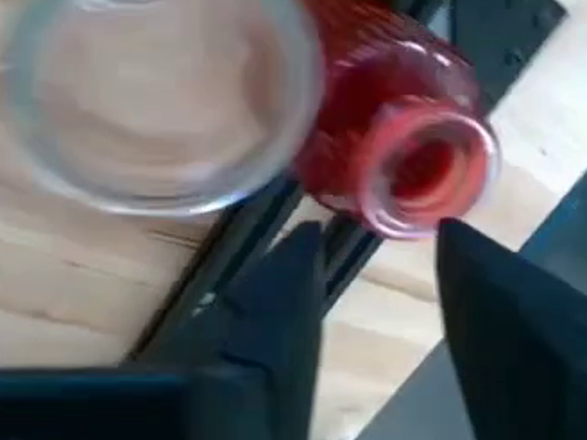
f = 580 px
From the tips of the fingers, how far is it to the red vase @ (x=412, y=163)? Tell me briefly. -> I'd put it at 3.2cm.
